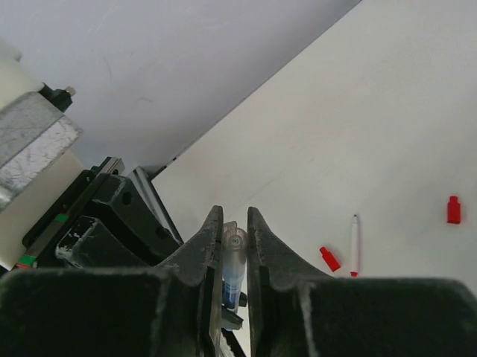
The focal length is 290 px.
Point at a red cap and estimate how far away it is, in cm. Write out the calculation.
Pixel: (329, 258)
Edges: (321, 247), (337, 269)
Size in the image = √((337 - 321)² + (269 - 247)²) = 27 px
Physical size ≈ 3.5 cm
Distance = focal length × physical size / size in the image = 290 × 3.5 / 27 = 37.6 cm
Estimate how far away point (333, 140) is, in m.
0.49
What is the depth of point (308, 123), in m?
0.53
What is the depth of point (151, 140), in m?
0.68
